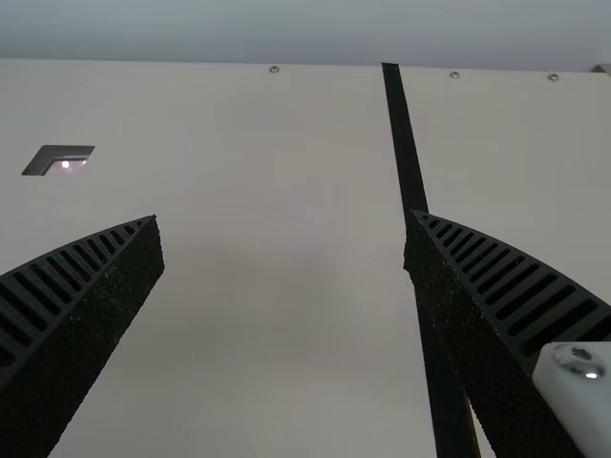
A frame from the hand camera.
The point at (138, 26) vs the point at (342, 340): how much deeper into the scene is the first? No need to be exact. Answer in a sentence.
Along the optical axis, the point at (138, 26) is offset behind the point at (342, 340) by 28 centimetres.
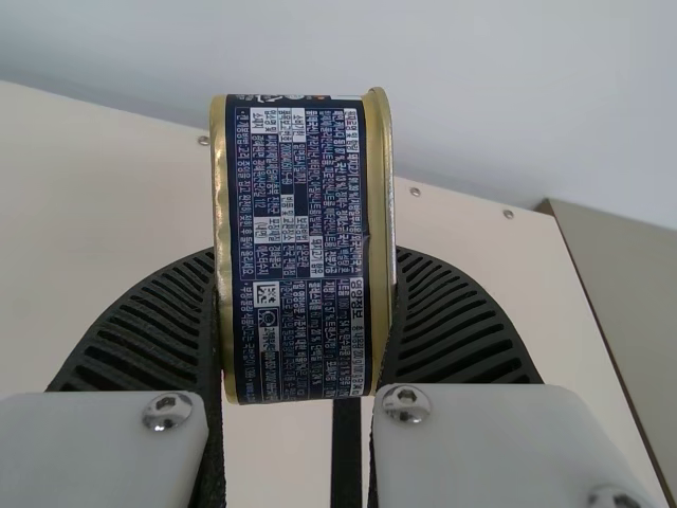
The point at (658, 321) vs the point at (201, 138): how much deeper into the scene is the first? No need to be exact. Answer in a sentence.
Along the optical axis, the point at (658, 321) is offset behind the point at (201, 138) by 9 centimetres.
